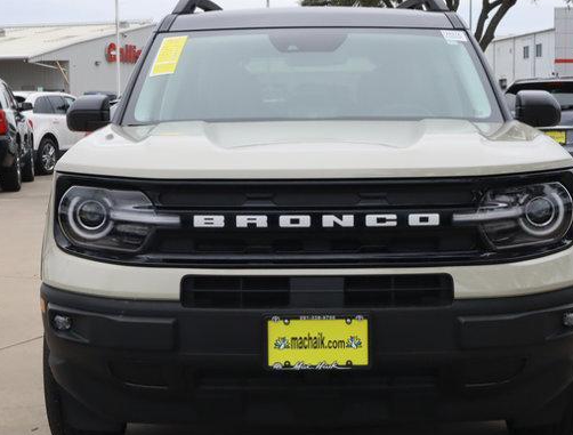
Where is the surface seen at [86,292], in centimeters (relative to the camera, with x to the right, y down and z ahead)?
(-61, 23, 354)

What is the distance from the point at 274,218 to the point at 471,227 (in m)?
0.60

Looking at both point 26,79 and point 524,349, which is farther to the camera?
point 26,79

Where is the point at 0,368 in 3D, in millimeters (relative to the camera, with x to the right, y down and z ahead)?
(-1393, 734, 5635)

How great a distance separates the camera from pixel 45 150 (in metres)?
20.0

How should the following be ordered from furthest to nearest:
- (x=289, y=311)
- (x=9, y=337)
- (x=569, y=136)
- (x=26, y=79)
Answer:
1. (x=26, y=79)
2. (x=569, y=136)
3. (x=9, y=337)
4. (x=289, y=311)

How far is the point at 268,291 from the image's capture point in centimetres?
344

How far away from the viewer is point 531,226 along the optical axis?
3588mm

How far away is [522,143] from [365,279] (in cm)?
80

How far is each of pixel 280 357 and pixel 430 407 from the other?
1.68ft

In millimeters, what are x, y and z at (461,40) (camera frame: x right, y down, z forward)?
(755, -763, 4960)

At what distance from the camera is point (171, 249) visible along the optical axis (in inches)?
139

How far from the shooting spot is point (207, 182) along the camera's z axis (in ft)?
11.4

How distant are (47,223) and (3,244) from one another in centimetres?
694

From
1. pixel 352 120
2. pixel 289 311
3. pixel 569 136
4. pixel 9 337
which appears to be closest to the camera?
pixel 289 311

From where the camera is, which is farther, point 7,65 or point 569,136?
point 7,65

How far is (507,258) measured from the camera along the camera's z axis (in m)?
3.51

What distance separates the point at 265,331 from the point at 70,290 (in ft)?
2.11

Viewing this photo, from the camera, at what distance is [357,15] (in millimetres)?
5126

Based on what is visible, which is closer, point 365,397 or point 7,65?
point 365,397

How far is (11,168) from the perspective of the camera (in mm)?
16132

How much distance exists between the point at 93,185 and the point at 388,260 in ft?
3.13

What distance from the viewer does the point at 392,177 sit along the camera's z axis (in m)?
3.44
